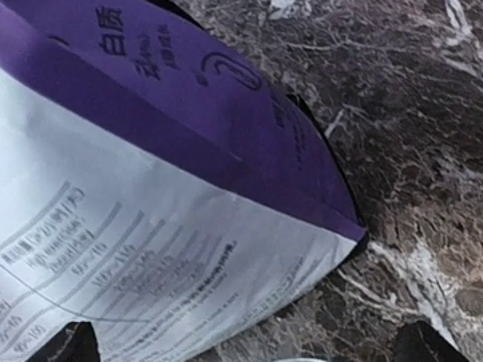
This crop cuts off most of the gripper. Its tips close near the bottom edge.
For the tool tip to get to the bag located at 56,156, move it 3 cm left, 5 cm up and 0 cm forward.
